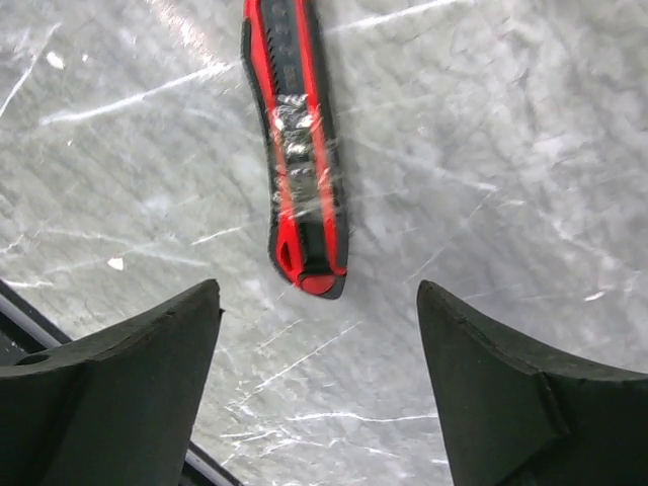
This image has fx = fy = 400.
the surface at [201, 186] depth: 203 mm.
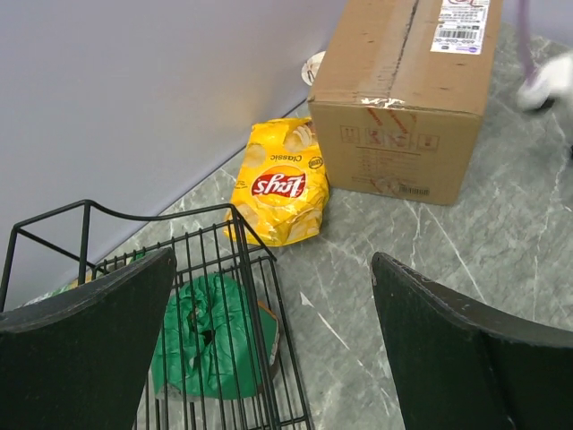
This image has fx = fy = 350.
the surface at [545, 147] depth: 504 mm.
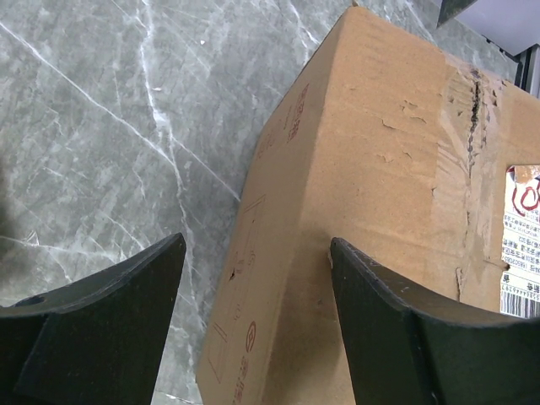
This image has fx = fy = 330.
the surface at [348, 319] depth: 114 mm.
